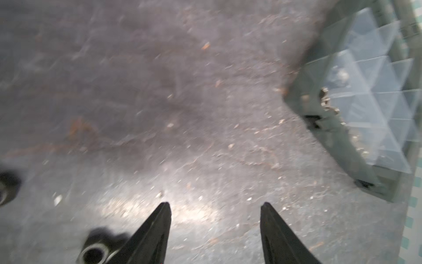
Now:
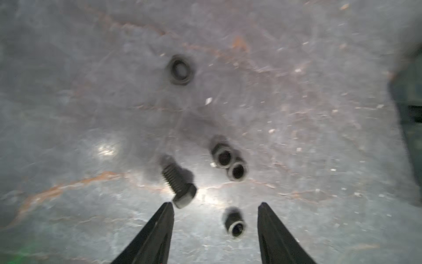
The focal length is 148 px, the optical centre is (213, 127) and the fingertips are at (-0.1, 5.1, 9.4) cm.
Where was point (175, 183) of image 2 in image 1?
out of view
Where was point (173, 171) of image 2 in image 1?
out of view
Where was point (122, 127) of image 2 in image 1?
out of view
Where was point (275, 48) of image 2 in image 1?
[132, 114]
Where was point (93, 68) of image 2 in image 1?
out of view
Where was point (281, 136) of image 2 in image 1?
[174, 195]
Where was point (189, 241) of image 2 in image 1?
out of view
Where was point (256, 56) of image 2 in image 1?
[108, 131]
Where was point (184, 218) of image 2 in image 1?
out of view
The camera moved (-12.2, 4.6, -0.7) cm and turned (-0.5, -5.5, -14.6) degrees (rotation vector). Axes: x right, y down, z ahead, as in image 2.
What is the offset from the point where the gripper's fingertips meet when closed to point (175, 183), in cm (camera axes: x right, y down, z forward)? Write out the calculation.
Same point in image 1: out of view, so can't triangulate
Estimated depth: about 12.9 cm
Right of the camera: about -3.4 cm
Down from the camera: about 4.6 cm
Offset = (right, down, depth) - fingertips = (-3.4, 4.6, 12.9) - (-0.1, 5.1, 9.4) = (-3.3, -0.5, 3.5) cm
If I closed now, would that point be between the fingertips? no
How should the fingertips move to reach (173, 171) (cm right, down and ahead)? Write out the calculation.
Same point in image 1: out of view, so can't triangulate
Estimated depth: about 13.1 cm
Right of the camera: about -3.6 cm
Down from the camera: about 3.7 cm
Offset = (right, down, depth) - fingertips = (-3.6, 3.7, 13.1) - (-0.1, 5.1, 9.4) = (-3.5, -1.4, 3.7) cm
If I closed now, would that point be between the fingertips? no
